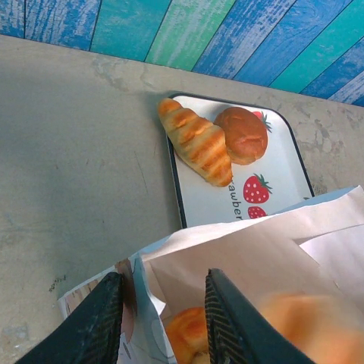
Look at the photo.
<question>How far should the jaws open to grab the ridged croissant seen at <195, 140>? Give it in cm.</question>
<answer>around 6.7 centimetres</answer>
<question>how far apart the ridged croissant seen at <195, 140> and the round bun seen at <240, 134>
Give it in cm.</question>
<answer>around 8.8 centimetres</answer>
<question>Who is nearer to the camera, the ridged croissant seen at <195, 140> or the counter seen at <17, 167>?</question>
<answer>the counter</answer>
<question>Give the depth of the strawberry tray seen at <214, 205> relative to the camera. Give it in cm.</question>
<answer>around 43.0 centimetres</answer>
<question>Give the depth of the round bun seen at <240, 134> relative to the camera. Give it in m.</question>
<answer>around 0.446 metres</answer>
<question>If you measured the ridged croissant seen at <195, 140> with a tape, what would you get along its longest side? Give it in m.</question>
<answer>around 0.136 metres</answer>
